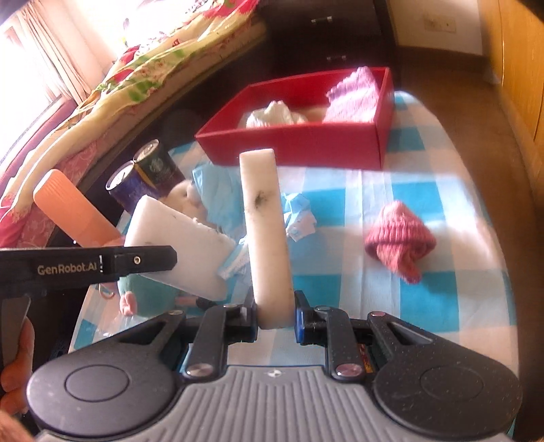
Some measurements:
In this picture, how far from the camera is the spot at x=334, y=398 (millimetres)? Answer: From the viewpoint of this photo, the spot at x=334, y=398 is 47 millimetres away.
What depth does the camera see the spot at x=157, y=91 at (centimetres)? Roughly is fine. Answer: The spot at x=157, y=91 appears at a camera distance of 60 centimetres.
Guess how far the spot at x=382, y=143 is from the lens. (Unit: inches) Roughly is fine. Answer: The distance from the camera to the spot at x=382, y=143 is 11 inches.
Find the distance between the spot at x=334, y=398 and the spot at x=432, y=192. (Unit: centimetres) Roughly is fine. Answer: Taking depth into account, the spot at x=334, y=398 and the spot at x=432, y=192 are 27 centimetres apart.
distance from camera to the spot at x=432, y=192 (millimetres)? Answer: The spot at x=432, y=192 appears at a camera distance of 240 millimetres.
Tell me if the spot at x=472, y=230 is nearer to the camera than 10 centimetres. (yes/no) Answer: No.
